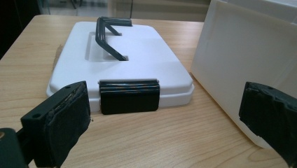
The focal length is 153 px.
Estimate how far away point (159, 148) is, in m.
0.146
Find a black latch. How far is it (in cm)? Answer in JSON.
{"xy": [128, 96], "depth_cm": 16.8}
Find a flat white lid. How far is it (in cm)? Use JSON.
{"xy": [122, 59], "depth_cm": 21.4}
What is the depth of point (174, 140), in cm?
15.5
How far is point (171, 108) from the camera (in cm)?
19.1
